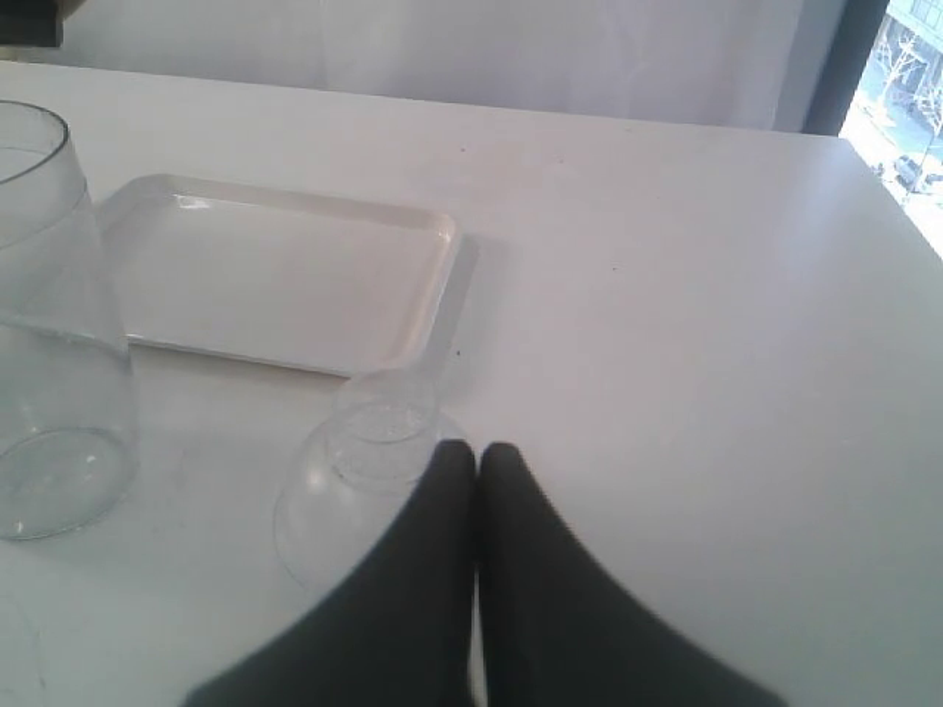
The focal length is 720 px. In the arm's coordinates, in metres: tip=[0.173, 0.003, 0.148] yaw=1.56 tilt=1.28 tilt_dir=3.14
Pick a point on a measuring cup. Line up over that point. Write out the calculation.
Measuring cup: at (44, 338)
Spot straight below the gripper: below the picture
Offset right in the picture: about -0.152 m
Offset up in the picture: about 0.130 m
Picture right, in the arm's axes = (cos(yaw), sin(yaw)) = (cos(1.56), sin(1.56)) = (0.011, 1.000)
Picture up, in the arm's axes = (-sin(yaw), cos(yaw)) = (-1.000, 0.011)
Move = offset right * picture right + offset up * picture up = -0.152 * (0.011, 1.000) + 0.130 * (-1.000, 0.011) = (-0.132, -0.151) m
Target = tip + move = (0.173, 0.003) + (-0.132, -0.151) = (0.041, -0.148) m
Length of the move = sqrt((-0.132)^2 + (-0.151)^2) = 0.201 m
Lined up to begin with (within 0.02 m)? 0.201 >= 0.02, so no
